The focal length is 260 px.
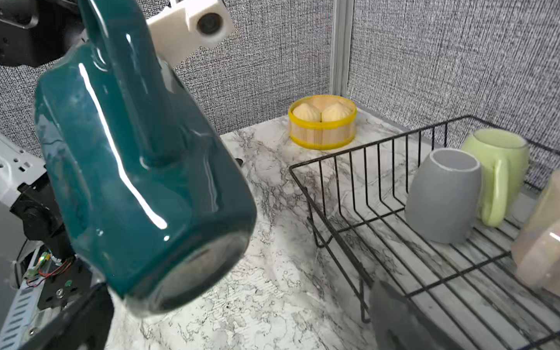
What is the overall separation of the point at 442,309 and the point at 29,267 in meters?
0.66

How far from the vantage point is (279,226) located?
1.588ft

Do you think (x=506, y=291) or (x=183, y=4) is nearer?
(x=183, y=4)

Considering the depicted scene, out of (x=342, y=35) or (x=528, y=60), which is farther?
(x=342, y=35)

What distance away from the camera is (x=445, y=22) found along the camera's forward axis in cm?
55.8

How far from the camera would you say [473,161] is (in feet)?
1.20

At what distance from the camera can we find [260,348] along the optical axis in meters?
0.34

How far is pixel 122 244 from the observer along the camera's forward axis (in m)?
0.08

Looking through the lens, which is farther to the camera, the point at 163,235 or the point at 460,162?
the point at 460,162

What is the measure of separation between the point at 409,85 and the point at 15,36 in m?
0.74

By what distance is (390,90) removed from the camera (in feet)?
2.38

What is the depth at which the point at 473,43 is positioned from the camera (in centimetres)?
53.0

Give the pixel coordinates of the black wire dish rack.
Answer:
(362, 207)

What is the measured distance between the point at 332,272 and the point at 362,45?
619 mm

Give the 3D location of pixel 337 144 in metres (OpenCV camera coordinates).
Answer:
(0.130, -0.071, 0.637)

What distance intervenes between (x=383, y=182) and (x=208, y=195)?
0.52 meters

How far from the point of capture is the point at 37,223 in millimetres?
348

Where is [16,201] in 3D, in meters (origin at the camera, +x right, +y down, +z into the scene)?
(-0.392, 0.038, 0.335)

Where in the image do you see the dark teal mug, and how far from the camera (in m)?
[137,176], 0.084 m
